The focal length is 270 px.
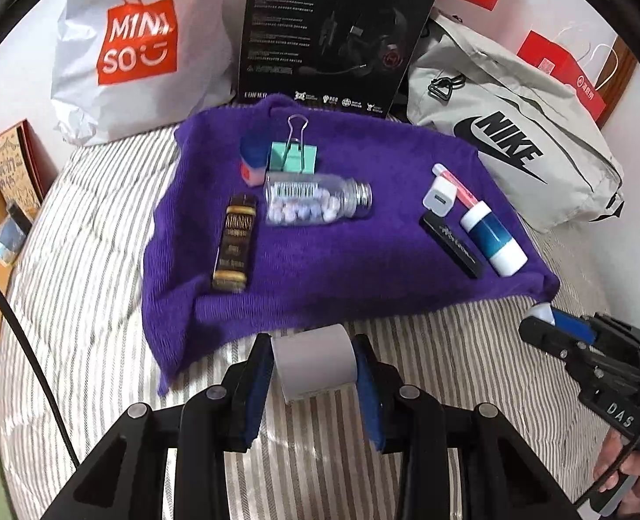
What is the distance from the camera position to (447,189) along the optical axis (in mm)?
236

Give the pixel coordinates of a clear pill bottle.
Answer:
(316,199)

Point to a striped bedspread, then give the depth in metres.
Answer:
(97, 249), 0.165 metres

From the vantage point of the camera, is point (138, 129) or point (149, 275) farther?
point (138, 129)

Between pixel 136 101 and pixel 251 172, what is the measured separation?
0.537ft

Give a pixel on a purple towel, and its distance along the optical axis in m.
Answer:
(360, 249), 0.207 m

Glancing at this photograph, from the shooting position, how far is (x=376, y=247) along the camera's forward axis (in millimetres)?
211

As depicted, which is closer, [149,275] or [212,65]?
[149,275]

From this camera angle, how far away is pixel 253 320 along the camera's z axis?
0.143 m

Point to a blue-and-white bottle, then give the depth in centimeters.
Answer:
[493,243], 21.4 centimeters

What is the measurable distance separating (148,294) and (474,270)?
0.804ft

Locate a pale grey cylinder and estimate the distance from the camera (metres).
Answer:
(314, 361), 0.094 metres

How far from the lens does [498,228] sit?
0.213 metres

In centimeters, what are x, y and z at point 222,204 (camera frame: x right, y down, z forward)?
(-7.7, -4.5, 20.2)

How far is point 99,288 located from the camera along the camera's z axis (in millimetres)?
151

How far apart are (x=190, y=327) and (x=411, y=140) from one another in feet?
0.972

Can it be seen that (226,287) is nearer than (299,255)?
Yes

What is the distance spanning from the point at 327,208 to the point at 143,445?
182mm

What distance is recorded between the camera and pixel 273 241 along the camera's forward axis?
196 mm

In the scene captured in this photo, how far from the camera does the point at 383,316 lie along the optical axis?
0.179 meters

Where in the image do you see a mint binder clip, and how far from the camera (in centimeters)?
(294, 153), 22.8 centimeters

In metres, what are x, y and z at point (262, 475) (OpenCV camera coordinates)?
(-0.032, 0.124, 0.116)

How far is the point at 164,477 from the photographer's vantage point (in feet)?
0.162
